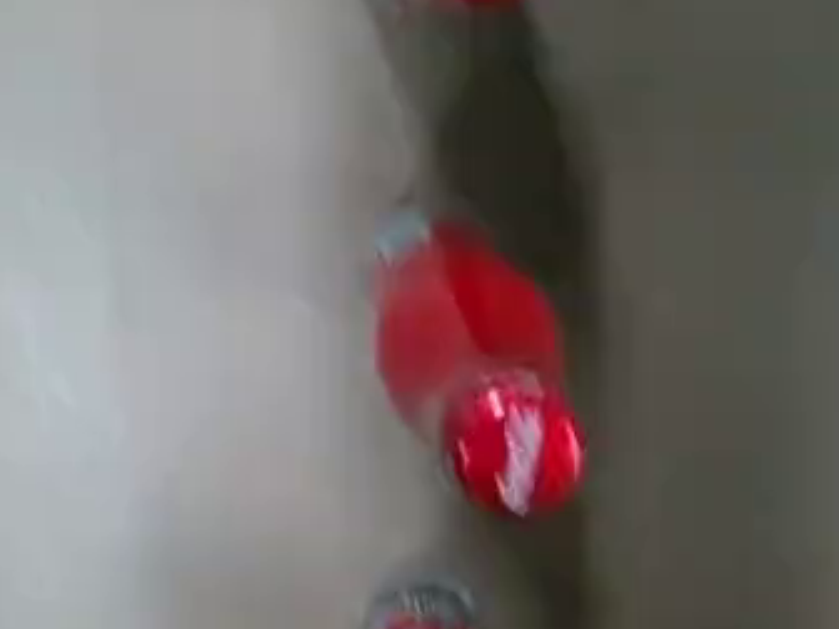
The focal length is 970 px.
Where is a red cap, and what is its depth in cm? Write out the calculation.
Pixel: (510, 435)
Edges: (486, 383), (543, 511)
Apparent size = √((543 - 486)² + (511 - 383)²) = 140 px
Physical size ≈ 2.9 cm
Distance = focal length × physical size / apparent size = 970 × 2.9 / 140 = 20.1 cm
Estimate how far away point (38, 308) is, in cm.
36.8
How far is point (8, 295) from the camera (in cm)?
36.5
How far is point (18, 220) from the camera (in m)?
0.36
